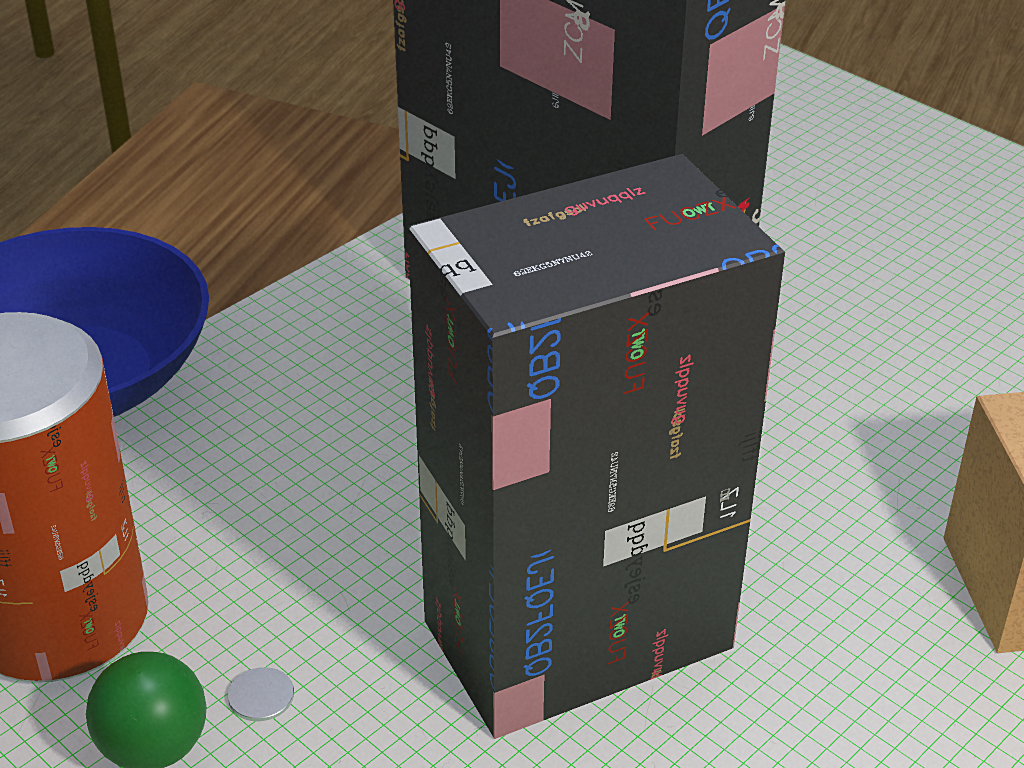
Input: What depth does the camera see the box seen at x=588, y=432 at?
[a] 0.52 meters [b] 0.18 meters [c] 0.26 meters [d] 0.37 meters
Output: [a]
Input: quick check: the bowl seen at x=112, y=300 or the coin seen at x=260, y=694 closer to cam?
[a] the bowl [b] the coin
Output: [b]
Input: how much further back is the point at x=412, y=31 compared to the point at x=584, y=422
[a] 0.08 meters [b] 0.30 meters [c] 0.19 meters [d] 0.13 meters
Output: [c]
Input: Which of the point at x=361, y=107 and the ball seen at x=146, y=710 is at the front, depth-wise?
[a] the ball seen at x=146, y=710 [b] the point at x=361, y=107
Output: [a]
Input: Length of the straight line joining the box seen at x=588, y=432 and the bowl seen at x=112, y=300?
[a] 0.63 meters [b] 1.22 meters [c] 2.36 meters [d] 0.32 meters
Output: [d]
Input: From this vantage point, how far off is the point at x=547, y=223?
[a] 0.35 meters [b] 0.52 meters [c] 0.24 meters
Output: [b]
Input: So how far away from us is the point at x=761, y=226 in this picture?
[a] 0.83 meters [b] 0.41 meters [c] 0.20 meters [d] 0.10 meters
Output: [a]
